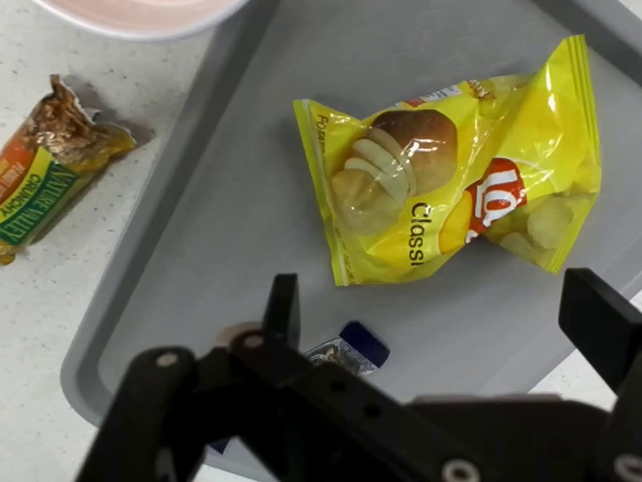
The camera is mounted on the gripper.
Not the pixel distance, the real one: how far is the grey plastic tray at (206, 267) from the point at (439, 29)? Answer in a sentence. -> The point at (439, 29) lies at a distance from the grey plastic tray at (206, 267) of about 7.8 inches.
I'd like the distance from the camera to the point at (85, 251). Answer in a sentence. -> Seen from the camera, the point at (85, 251) lies at a depth of 12.5 inches.
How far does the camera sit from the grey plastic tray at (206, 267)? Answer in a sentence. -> The scene depth at the grey plastic tray at (206, 267) is 12.6 inches.
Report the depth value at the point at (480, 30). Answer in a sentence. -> The estimated depth of the point at (480, 30) from the camera is 9.7 inches.
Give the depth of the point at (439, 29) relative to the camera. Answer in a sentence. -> Seen from the camera, the point at (439, 29) lies at a depth of 9.7 inches.
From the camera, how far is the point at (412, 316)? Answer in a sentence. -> In this image, the depth of the point at (412, 316) is roughly 13.5 inches.
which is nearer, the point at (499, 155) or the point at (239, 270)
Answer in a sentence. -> Looking at the point at (499, 155) and the point at (239, 270), the camera sits closer to the point at (499, 155).
